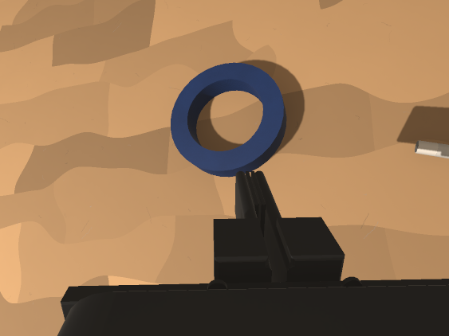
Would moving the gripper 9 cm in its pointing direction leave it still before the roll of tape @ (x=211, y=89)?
yes
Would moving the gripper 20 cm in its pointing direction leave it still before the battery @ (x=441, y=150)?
no
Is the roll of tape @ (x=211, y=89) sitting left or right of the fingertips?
left
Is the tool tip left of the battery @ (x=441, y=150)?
yes
